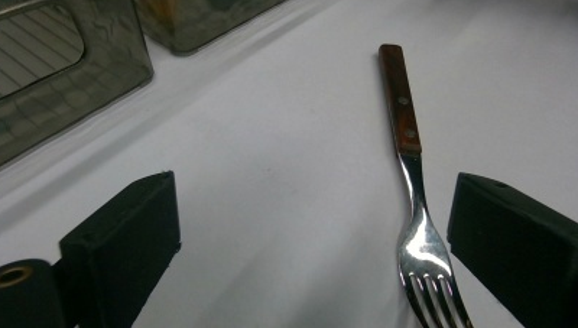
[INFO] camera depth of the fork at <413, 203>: 15.6 cm
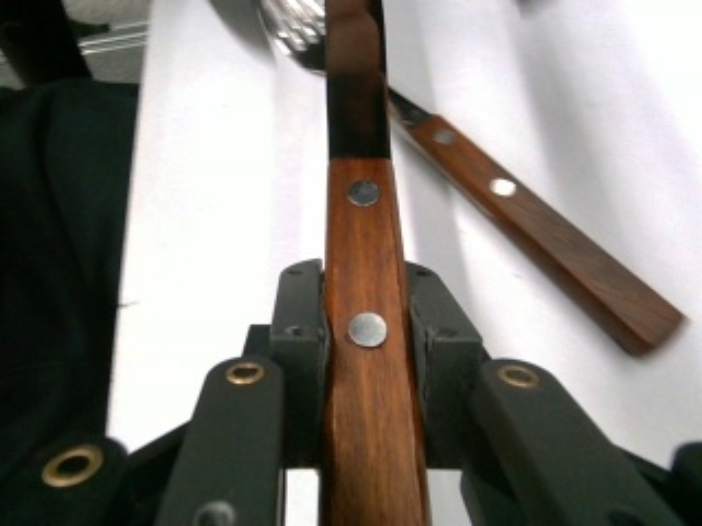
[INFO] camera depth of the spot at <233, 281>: 15.4 cm
